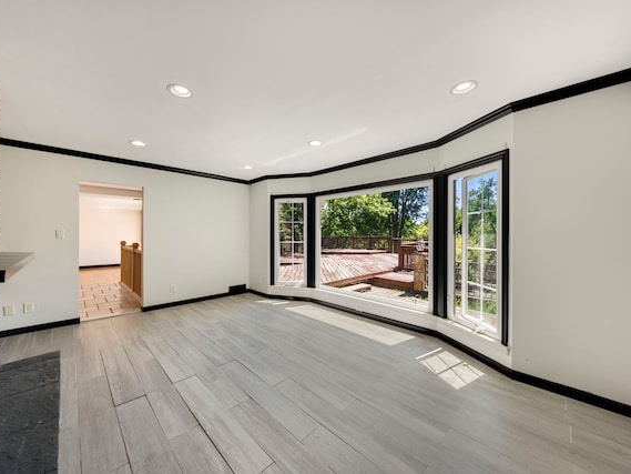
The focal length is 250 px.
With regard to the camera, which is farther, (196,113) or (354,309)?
(354,309)

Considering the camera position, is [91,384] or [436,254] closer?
[91,384]

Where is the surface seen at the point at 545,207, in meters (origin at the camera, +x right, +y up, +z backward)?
(1.84, 0.24, -2.15)

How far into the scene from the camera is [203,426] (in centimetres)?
161

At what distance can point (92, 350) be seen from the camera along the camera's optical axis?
258cm

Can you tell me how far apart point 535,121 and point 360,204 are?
639cm

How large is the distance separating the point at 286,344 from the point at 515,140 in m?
2.95

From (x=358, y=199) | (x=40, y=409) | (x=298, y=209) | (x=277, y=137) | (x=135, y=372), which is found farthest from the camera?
(x=358, y=199)

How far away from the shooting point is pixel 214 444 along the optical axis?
1483mm

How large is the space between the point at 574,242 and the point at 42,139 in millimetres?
5437

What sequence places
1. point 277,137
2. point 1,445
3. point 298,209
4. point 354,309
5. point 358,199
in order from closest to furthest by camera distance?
point 1,445 < point 277,137 < point 354,309 < point 298,209 < point 358,199

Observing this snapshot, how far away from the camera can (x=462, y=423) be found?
5.73ft

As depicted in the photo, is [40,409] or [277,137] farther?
[277,137]

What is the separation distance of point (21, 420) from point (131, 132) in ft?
8.69

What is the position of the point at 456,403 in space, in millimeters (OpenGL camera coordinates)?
(1041, -1243, -1951)

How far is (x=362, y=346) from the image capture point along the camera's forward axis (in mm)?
2853

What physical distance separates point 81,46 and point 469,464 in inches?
129

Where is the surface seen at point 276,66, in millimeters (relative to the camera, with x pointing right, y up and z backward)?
(-269, 1146, -1684)

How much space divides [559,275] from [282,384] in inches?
93.7

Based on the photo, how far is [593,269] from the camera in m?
1.97

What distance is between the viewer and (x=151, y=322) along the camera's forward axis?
3.44 m

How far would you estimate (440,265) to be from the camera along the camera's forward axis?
10.3 ft

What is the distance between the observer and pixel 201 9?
124cm
